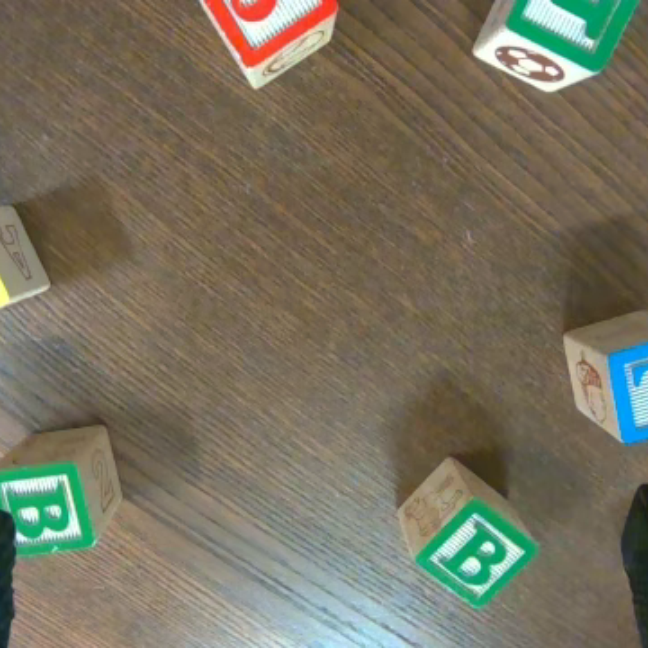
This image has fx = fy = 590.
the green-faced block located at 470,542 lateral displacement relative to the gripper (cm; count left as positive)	-5.5
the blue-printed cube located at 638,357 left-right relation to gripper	right
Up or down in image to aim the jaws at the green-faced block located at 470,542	down
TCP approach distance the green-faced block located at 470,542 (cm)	6.6
